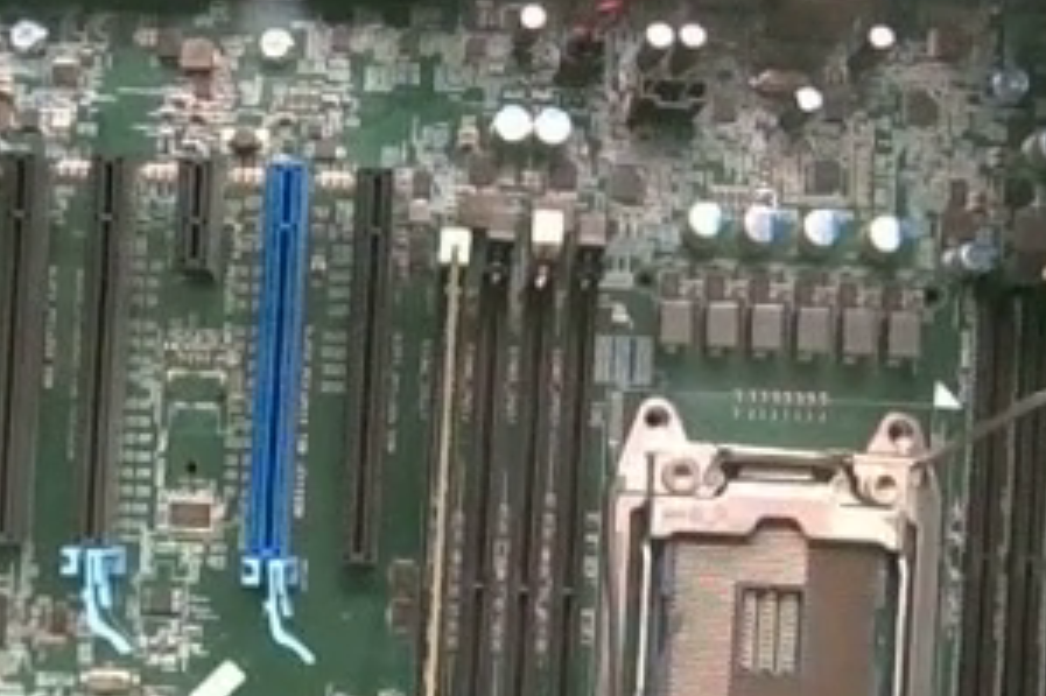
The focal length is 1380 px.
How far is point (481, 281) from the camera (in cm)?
31.7
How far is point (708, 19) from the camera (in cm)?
32.0
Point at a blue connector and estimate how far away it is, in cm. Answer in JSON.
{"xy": [278, 348], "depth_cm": 31.3}
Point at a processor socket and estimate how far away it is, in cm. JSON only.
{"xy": [767, 575], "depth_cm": 31.6}
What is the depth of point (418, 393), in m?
0.321
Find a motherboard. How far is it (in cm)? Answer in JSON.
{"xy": [505, 484], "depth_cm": 31.9}
